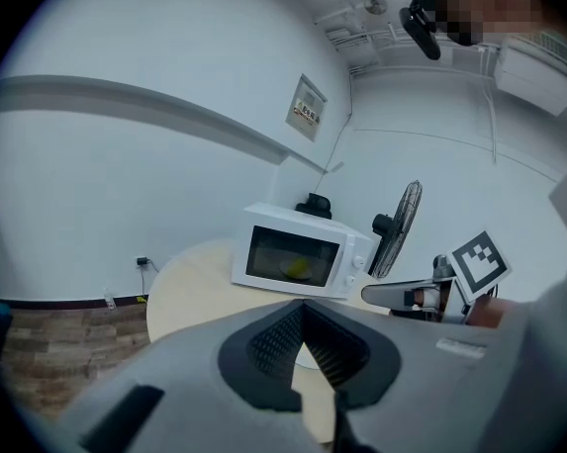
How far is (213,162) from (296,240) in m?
1.012

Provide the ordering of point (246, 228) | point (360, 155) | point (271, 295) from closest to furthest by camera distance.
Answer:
point (246, 228), point (271, 295), point (360, 155)

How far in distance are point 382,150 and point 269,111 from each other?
1.271m

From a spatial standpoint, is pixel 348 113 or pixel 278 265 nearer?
pixel 278 265

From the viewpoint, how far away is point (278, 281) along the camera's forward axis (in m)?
0.476

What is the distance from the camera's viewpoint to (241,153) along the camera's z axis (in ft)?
3.925

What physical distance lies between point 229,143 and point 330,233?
1115 millimetres

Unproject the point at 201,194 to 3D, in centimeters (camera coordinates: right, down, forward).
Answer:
(-64.1, -25.0, 109.2)

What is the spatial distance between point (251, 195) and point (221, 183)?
1.035 feet

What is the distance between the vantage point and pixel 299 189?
166.9 cm

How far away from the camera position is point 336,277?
0.468 meters

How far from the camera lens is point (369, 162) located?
4.839 feet

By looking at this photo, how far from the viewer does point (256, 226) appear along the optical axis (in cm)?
43.0

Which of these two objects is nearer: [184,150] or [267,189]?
[184,150]

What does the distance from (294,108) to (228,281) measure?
58.94 inches

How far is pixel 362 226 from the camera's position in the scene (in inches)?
59.67

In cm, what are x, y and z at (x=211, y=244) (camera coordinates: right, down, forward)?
(-36.6, 9.1, 72.4)

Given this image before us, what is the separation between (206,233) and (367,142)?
6.522 ft

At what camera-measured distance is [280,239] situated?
0.444m

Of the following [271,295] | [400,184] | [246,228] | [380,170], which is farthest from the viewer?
[380,170]

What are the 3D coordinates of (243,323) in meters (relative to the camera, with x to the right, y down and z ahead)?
(-0.023, 0.055, 0.075)

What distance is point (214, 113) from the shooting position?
83.2 cm

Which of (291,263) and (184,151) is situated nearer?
(291,263)
